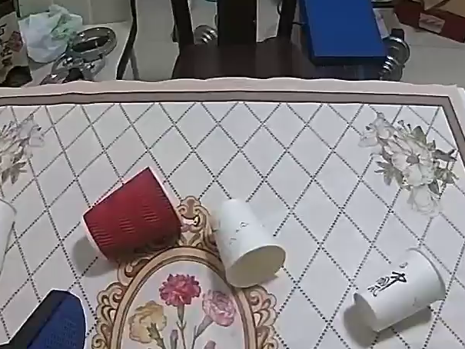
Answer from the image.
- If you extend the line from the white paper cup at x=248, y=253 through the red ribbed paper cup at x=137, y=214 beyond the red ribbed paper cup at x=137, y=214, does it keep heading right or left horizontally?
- left
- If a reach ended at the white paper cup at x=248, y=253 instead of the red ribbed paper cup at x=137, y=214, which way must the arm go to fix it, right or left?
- left
